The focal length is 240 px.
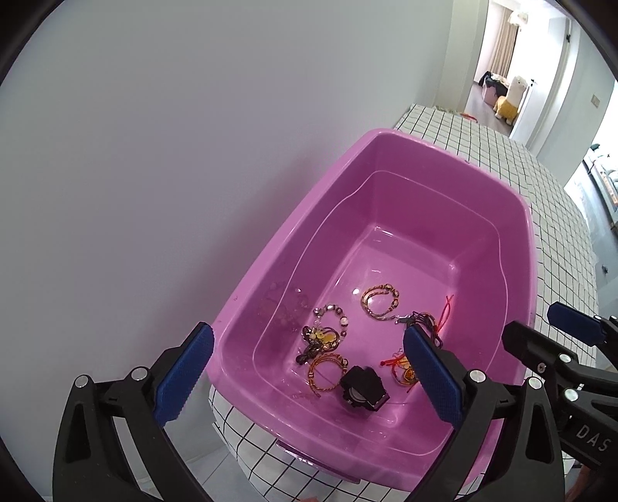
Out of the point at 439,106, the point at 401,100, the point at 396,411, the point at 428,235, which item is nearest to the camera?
the point at 396,411

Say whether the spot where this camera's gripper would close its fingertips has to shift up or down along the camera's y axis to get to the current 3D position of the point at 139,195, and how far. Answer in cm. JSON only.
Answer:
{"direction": "up", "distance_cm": 7.9}

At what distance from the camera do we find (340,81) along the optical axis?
26.8cm

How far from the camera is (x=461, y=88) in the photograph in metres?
1.19

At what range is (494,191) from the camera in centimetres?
22.3

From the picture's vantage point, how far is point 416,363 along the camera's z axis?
0.286 ft

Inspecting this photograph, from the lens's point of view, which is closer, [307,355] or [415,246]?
[307,355]

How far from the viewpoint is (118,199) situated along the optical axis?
117 millimetres

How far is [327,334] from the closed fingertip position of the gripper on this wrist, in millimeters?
166

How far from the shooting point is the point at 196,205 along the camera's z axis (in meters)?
0.19

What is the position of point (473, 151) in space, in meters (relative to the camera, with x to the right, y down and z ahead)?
(0.488, -0.316, 0.527)

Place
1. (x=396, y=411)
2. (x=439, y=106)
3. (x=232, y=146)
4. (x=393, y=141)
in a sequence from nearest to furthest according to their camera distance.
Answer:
(x=232, y=146) < (x=396, y=411) < (x=393, y=141) < (x=439, y=106)

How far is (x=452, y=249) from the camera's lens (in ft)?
1.07

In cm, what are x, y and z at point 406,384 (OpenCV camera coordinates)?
(12.3, 15.9, 25.0)

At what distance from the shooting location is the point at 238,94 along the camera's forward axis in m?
0.16

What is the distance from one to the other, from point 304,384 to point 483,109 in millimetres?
4086

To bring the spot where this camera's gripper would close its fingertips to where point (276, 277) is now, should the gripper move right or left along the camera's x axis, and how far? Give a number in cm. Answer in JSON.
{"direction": "left", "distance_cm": 2.3}

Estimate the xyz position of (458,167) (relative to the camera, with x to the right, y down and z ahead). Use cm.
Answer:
(18.7, -11.3, 23.8)

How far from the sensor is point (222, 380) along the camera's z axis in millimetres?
124

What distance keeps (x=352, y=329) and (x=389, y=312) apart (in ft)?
0.19

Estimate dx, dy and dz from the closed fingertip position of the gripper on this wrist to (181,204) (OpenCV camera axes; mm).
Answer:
(-104, -79, 40)

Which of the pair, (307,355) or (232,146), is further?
(307,355)

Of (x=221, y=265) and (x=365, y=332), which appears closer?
(x=221, y=265)

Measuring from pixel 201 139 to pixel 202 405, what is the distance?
1.133ft

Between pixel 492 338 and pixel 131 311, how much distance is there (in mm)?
340

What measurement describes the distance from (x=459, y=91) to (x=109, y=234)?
215.0 cm
